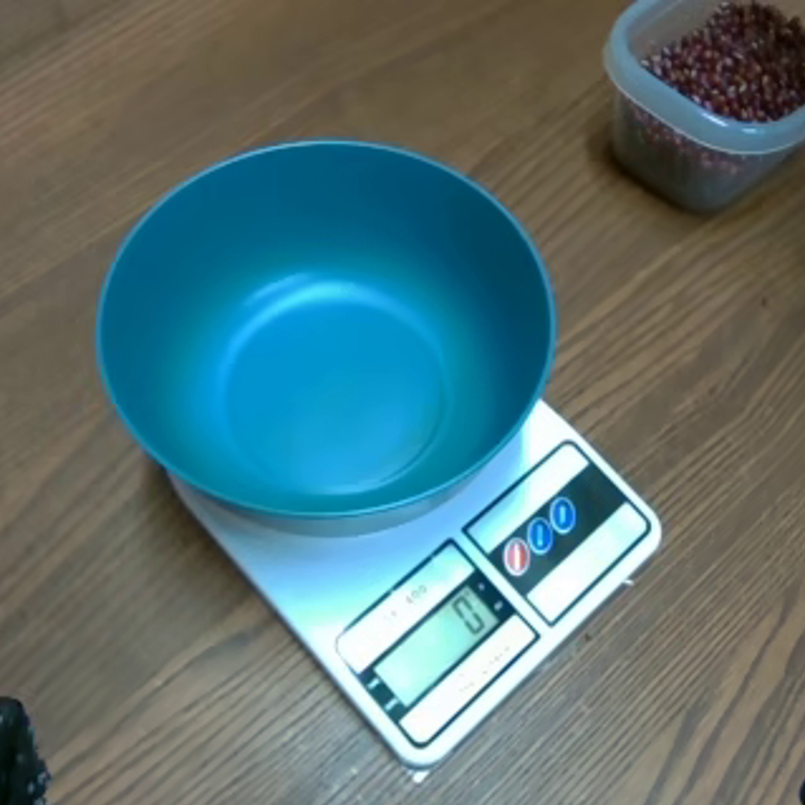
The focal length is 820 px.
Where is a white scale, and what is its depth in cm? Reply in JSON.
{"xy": [430, 606], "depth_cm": 33.8}
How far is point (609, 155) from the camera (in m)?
0.489
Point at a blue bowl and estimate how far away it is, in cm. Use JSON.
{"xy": [329, 314], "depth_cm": 37.4}
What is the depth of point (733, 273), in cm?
45.3
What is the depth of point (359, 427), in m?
0.353
